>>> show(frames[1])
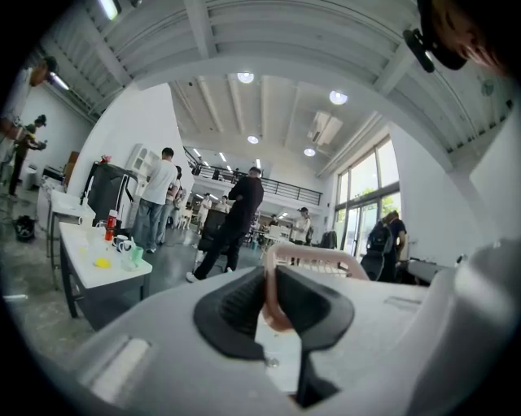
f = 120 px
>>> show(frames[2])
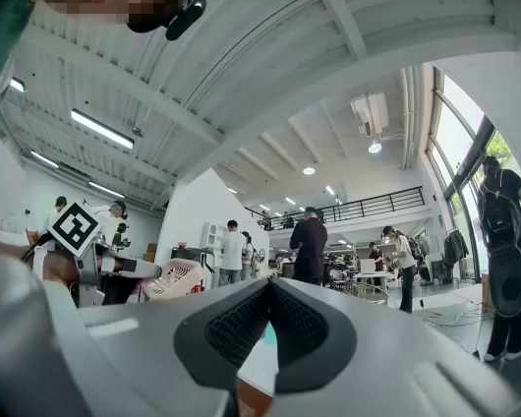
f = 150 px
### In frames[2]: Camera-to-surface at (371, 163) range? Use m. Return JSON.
{"estimate_m": 5.39}

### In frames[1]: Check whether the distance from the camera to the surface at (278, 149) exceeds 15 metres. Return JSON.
{"estimate": false}

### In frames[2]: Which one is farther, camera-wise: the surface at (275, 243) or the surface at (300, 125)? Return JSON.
{"estimate": "surface at (275, 243)"}

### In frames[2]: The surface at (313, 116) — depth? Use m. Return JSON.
{"estimate_m": 4.72}

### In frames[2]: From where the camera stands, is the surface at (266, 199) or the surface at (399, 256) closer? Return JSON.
{"estimate": "surface at (399, 256)"}

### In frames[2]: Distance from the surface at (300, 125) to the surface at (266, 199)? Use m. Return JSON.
{"estimate_m": 4.79}

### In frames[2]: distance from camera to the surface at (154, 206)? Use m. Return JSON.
{"estimate_m": 4.46}

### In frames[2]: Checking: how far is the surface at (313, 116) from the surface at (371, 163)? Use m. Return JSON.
{"estimate_m": 3.32}

